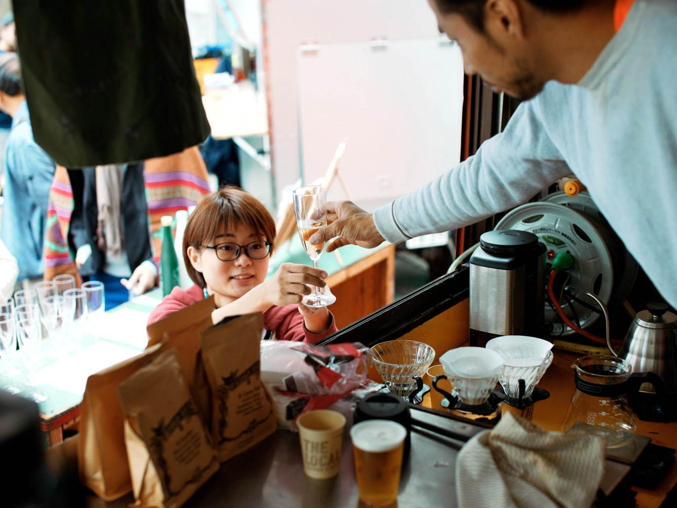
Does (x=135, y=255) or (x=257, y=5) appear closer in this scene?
(x=135, y=255)

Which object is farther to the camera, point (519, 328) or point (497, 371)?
point (519, 328)

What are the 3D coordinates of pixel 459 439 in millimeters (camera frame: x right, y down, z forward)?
(180, 275, 1005)

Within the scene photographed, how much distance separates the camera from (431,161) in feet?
13.5

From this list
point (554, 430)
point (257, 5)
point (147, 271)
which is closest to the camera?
point (554, 430)

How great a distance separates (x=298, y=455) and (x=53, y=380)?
1216 millimetres

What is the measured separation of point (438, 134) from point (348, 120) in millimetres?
573

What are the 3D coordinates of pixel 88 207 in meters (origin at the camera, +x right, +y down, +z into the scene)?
(-1.10, -0.21, 2.96)

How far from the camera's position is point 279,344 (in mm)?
1123

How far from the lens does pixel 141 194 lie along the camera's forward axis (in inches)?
118

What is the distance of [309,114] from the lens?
12.7 feet

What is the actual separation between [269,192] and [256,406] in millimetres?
4104

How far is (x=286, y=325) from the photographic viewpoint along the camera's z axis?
1791 mm

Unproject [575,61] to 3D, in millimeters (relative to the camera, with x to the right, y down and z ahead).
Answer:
(347, -281, 993)

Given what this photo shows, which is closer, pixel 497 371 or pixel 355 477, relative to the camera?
pixel 355 477

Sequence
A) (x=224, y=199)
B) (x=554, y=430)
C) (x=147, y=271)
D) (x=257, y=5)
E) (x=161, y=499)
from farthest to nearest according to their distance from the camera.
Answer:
1. (x=257, y=5)
2. (x=147, y=271)
3. (x=224, y=199)
4. (x=554, y=430)
5. (x=161, y=499)

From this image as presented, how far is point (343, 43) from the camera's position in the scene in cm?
401

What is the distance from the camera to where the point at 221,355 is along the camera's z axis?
3.14 ft

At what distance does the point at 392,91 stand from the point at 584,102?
2956 mm

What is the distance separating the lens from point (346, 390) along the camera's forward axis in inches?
42.9

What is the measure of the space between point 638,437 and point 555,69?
0.79 m

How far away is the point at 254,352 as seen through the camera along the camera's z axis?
1006mm

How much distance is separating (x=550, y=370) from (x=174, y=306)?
1.01 meters
